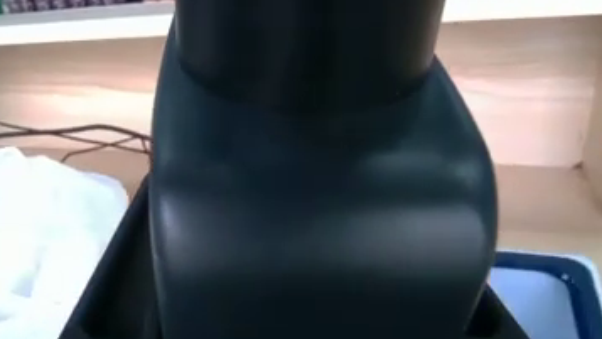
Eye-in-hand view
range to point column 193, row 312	6.0 cm
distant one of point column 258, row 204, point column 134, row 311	point column 134, row 311
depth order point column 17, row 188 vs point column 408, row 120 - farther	point column 17, row 188
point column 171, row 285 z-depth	5.8 cm
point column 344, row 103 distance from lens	6.3 cm
